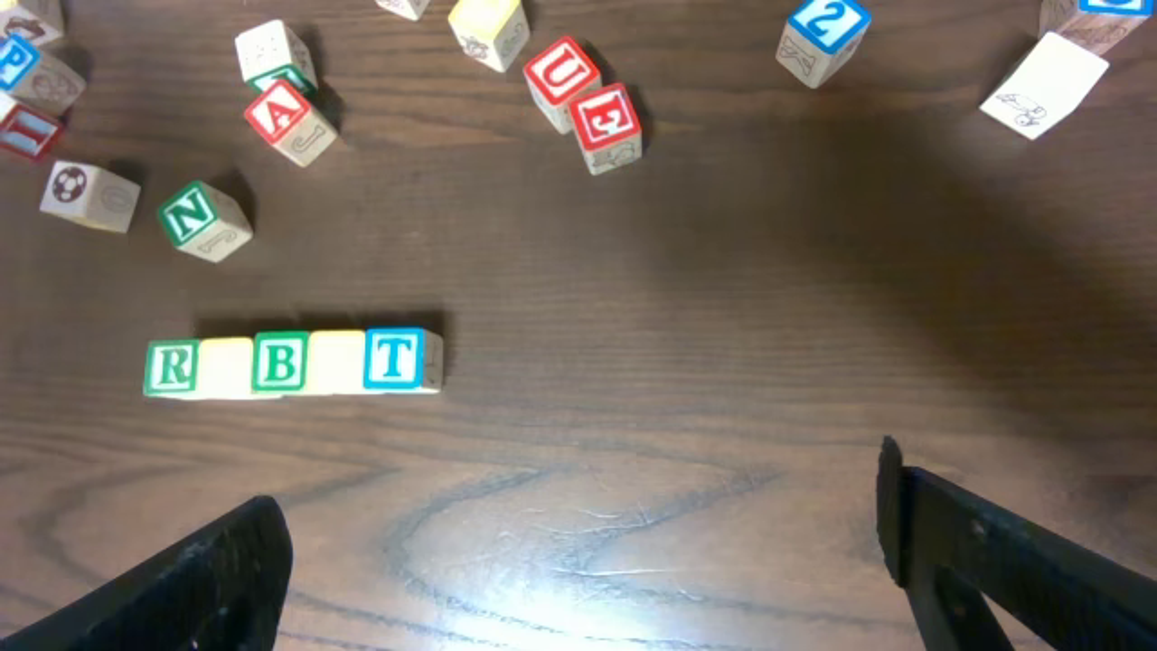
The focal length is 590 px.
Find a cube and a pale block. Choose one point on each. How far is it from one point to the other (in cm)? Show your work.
Cube: at (203, 217), depth ≈ 31.2 cm
Pale block: at (492, 29), depth ≈ 30.8 cm
Difference in the image plane ≈ 18.4 cm
Depth difference = 31.2 - 30.8 = 0.4 cm
Distance = √(difference in the image plane² + depth difference²) = √(18.4² + 0.4²) = 18.4 cm
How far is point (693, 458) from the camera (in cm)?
28.8
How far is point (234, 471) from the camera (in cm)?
31.8
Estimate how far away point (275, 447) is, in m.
0.317
